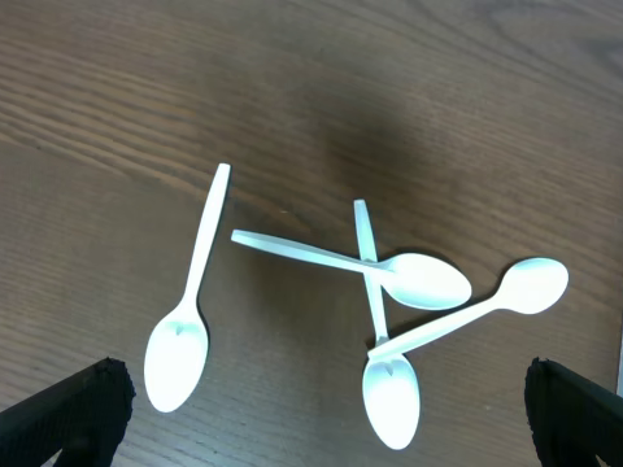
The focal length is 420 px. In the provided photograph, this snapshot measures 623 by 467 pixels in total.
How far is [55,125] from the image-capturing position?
31.1 cm

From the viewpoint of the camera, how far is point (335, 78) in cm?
34.3

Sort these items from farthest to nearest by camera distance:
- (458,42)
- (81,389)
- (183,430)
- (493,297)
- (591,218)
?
(458,42)
(591,218)
(493,297)
(183,430)
(81,389)

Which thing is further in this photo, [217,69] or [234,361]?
[217,69]

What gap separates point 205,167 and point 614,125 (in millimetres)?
346

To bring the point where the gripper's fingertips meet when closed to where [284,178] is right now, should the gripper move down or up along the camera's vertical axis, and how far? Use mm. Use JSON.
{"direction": "up", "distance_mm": 75}

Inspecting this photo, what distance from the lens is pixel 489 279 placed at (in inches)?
12.02

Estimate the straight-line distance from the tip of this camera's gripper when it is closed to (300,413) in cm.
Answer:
19.2

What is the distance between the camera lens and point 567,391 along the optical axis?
78mm

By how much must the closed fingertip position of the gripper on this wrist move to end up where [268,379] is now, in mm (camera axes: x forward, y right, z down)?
(178, -30, 61)

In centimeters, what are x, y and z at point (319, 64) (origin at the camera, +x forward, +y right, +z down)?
(34.6, 0.7, -13.9)

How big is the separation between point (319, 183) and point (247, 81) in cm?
10.3

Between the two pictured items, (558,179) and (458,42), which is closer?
(558,179)

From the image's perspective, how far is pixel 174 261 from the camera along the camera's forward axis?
290 mm

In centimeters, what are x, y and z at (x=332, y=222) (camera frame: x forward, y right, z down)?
(30.7, 1.6, -0.8)

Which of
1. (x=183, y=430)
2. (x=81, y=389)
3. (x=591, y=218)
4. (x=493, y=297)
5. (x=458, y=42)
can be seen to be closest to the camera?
(x=81, y=389)

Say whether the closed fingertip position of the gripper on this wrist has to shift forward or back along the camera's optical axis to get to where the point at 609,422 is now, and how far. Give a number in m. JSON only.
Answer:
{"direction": "back", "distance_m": 0.028}

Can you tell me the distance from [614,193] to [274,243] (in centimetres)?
28.0

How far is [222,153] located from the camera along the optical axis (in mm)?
316

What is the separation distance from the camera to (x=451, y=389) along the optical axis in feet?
0.921

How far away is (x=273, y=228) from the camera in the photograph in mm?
303

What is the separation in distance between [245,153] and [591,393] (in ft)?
0.913

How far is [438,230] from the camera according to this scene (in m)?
0.313

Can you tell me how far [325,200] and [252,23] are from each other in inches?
6.54

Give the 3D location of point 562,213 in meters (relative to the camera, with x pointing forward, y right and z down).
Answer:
(0.326, 0.199, -0.016)

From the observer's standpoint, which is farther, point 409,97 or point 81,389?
point 409,97

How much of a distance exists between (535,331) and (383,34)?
10.59 inches
